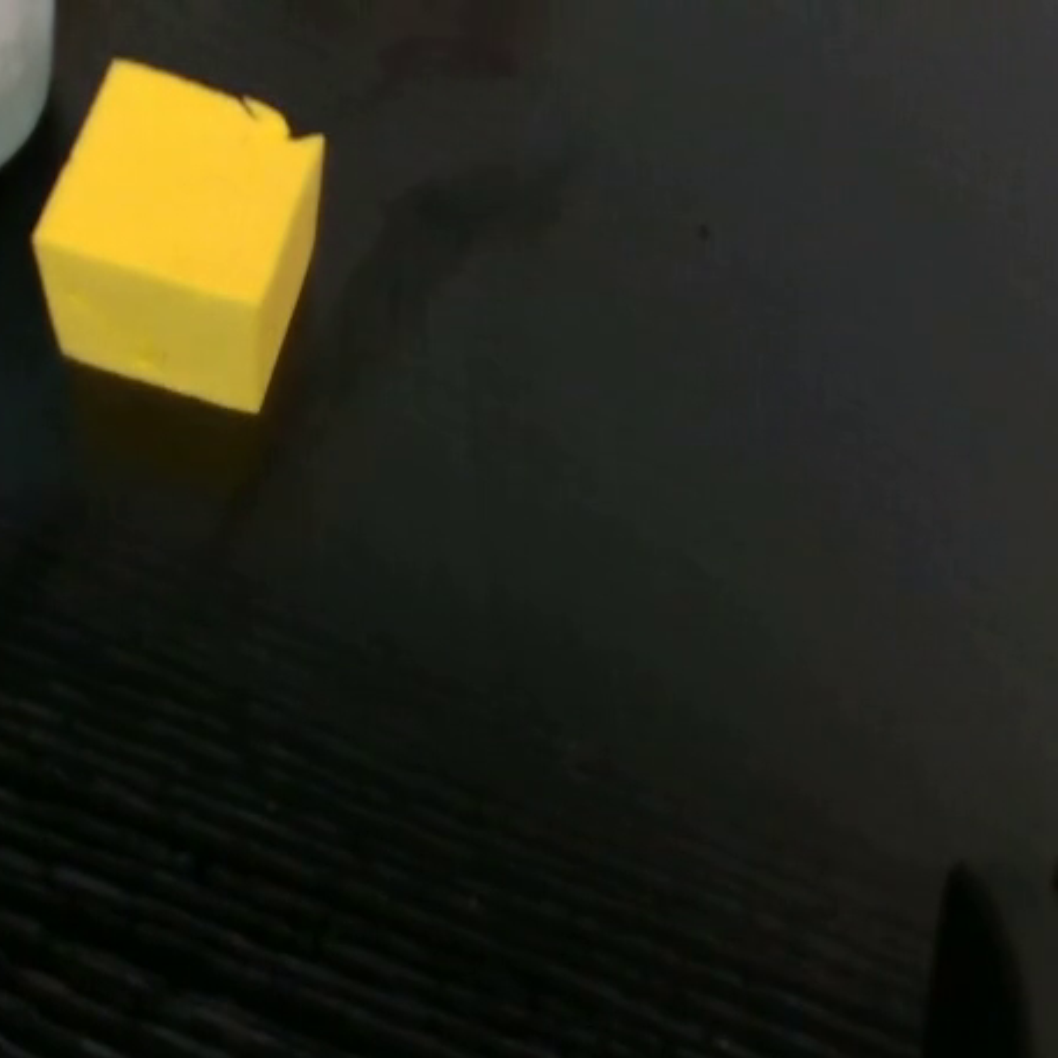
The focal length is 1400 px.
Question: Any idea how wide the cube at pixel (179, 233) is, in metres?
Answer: Somewhere near 0.045 m.

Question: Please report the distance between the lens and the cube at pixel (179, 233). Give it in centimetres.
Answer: Roughly 22.1 cm.

